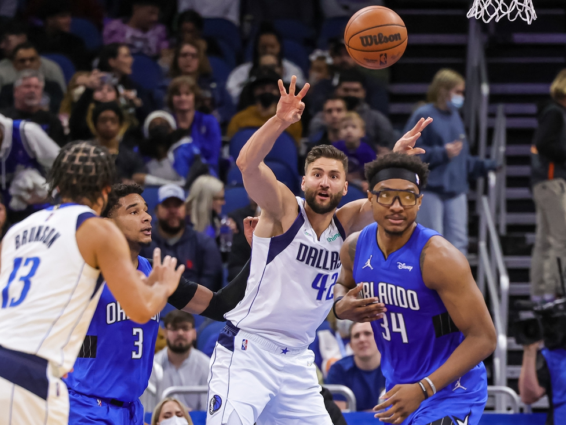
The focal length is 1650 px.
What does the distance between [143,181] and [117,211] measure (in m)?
7.19

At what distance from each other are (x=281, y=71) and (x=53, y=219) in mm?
13115

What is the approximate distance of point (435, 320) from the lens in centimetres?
964

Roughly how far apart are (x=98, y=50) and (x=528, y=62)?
641 cm

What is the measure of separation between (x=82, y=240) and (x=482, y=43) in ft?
53.4

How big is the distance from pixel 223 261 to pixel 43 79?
3100mm

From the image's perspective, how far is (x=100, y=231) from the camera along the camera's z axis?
7440 mm

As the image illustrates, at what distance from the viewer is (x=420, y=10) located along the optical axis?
25.3 m

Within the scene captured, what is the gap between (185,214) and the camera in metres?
17.2

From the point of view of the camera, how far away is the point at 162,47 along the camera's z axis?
22934mm

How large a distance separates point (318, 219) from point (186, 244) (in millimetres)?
5936

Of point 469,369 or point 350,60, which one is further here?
point 350,60

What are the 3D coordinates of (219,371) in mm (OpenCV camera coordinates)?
(-395, 993, 10335)

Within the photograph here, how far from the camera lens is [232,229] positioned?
1698cm

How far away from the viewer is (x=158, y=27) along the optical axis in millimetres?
22965

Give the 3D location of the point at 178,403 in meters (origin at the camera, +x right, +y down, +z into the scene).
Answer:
(-0.77, 1.40, 12.08)

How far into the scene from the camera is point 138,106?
1976 centimetres

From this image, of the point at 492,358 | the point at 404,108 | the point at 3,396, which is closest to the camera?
the point at 3,396

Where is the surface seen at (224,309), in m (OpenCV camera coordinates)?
(-0.38, 0.63, 10.82)

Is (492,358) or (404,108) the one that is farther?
(404,108)

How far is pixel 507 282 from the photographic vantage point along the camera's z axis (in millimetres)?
16114

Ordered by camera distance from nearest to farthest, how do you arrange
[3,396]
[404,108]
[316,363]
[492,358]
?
1. [3,396]
2. [316,363]
3. [492,358]
4. [404,108]

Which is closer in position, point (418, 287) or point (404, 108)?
point (418, 287)
